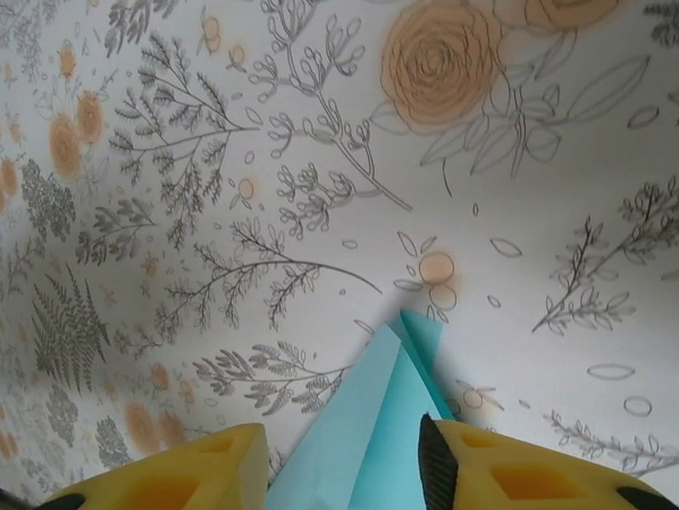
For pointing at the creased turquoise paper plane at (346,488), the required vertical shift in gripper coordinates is down.
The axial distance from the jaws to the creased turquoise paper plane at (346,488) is 0.056 meters.
